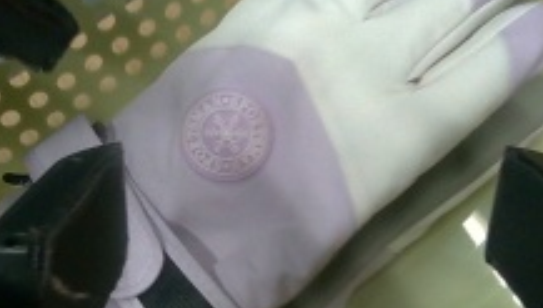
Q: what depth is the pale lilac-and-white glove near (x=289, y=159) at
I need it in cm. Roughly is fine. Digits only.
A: 17
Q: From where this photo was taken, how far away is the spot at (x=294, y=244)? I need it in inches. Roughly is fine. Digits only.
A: 6
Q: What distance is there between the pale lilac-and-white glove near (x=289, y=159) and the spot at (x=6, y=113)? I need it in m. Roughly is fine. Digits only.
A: 0.15
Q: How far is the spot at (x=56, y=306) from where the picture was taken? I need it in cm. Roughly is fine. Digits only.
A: 7
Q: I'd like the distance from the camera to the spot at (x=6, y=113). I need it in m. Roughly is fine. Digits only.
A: 0.24
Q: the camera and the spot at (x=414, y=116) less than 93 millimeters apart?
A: nope
